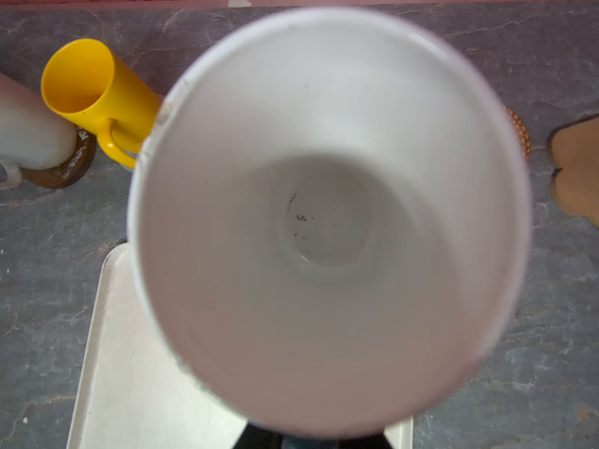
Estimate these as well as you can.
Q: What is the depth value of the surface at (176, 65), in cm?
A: Approx. 37.1 centimeters
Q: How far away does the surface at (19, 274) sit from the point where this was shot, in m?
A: Approx. 0.360 meters
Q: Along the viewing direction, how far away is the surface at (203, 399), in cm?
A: Approx. 29.9 centimeters
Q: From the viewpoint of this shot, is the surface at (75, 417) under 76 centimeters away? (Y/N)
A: Y
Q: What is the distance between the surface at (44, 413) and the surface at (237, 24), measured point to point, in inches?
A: Approx. 21.4 inches
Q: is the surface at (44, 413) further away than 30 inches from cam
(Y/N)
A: N
